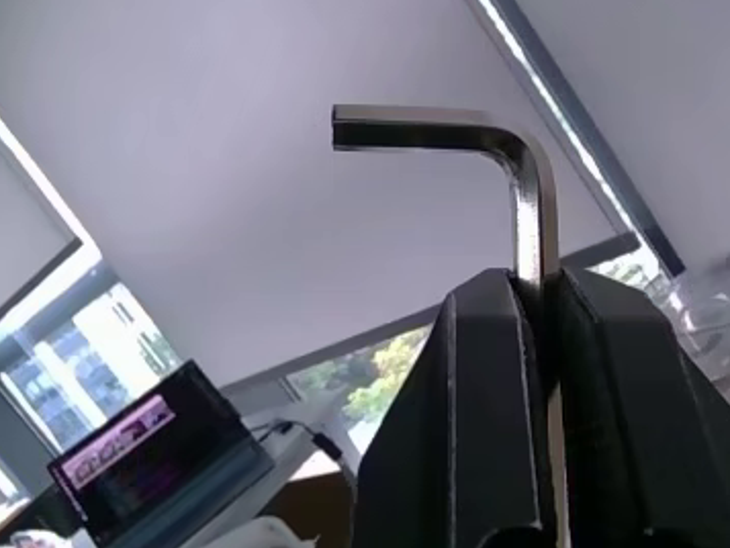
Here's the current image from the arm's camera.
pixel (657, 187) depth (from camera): 890mm.
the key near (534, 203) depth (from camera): 103mm.
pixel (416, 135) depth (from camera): 108mm.
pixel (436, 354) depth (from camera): 80mm.
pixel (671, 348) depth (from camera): 76mm.
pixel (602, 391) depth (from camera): 71mm.
